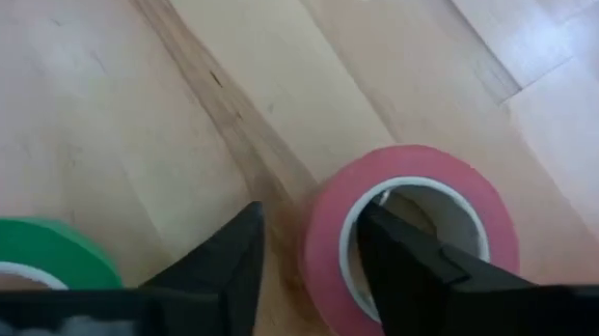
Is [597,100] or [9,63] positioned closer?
[9,63]

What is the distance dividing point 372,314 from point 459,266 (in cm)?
3.4

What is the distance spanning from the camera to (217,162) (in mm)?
118

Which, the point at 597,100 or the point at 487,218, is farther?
the point at 597,100

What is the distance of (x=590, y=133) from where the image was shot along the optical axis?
0.14 m

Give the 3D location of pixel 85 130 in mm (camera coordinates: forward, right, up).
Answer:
(115, -75, 13)

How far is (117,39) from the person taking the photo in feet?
0.40

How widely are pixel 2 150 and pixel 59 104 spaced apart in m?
0.02

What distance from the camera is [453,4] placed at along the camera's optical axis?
14.1 centimetres

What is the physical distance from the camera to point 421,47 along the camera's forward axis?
0.14 meters

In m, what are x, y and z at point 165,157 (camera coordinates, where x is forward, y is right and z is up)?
(0.116, -0.047, 0.004)

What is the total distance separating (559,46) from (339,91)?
0.10 metres

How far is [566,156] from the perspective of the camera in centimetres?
13.4

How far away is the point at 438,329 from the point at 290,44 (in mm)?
105

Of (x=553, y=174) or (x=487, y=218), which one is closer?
(x=487, y=218)

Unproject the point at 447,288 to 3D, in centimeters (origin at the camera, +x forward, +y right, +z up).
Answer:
(6.2, 2.7, -2.2)

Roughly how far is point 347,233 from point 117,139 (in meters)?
0.08

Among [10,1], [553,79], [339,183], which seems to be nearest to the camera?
[339,183]

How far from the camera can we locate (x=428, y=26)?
137 mm

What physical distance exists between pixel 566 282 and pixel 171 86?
15.9 centimetres

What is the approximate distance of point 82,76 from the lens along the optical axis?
0.386 feet

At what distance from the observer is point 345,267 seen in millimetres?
94

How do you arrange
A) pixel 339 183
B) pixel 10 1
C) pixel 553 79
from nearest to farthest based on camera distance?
pixel 339 183 → pixel 10 1 → pixel 553 79
